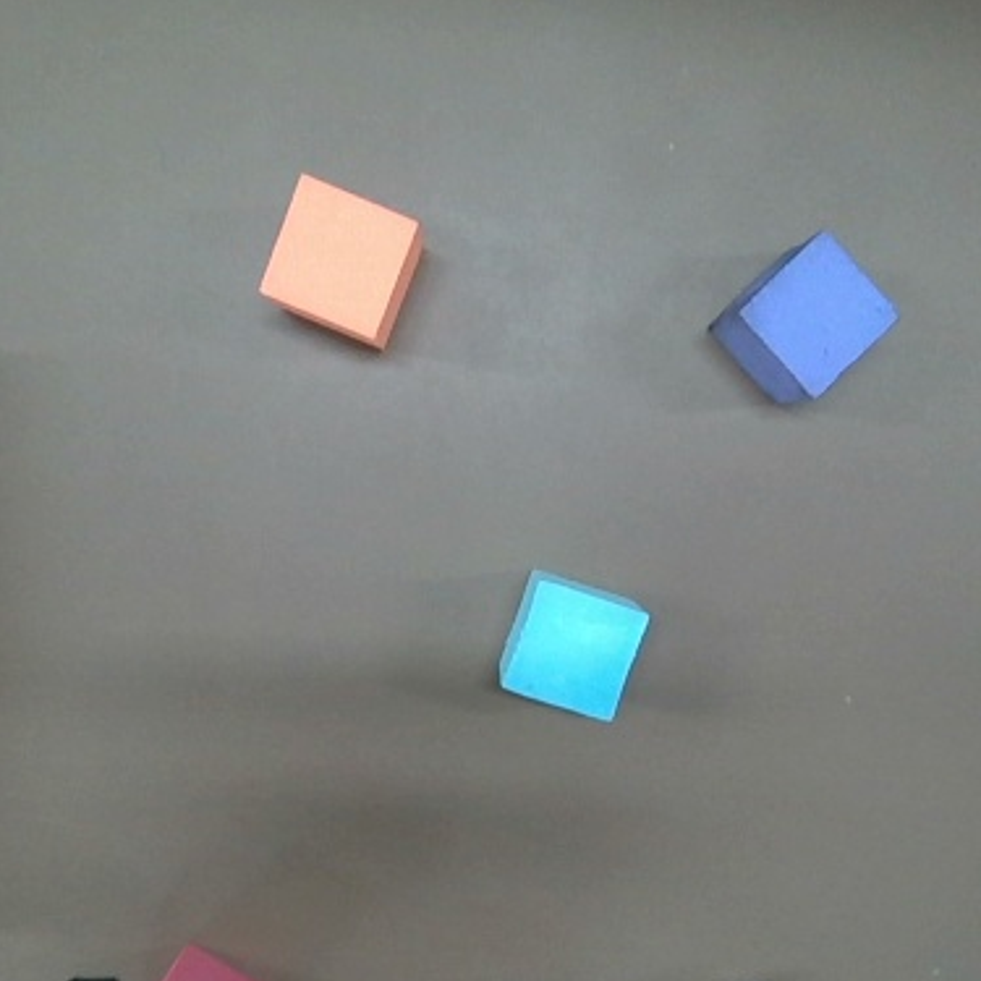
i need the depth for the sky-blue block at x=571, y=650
0.522 meters.
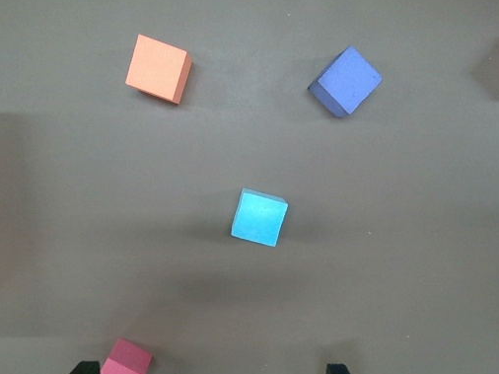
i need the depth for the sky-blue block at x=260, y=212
0.499 meters.
